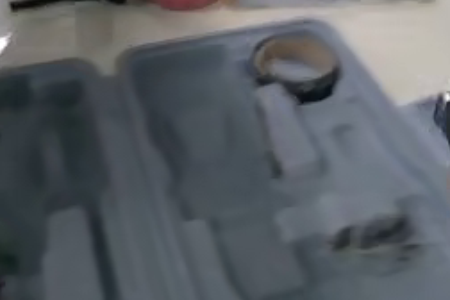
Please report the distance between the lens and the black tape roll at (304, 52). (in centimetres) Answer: 35.3 centimetres
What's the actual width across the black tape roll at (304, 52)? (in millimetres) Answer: 43 millimetres
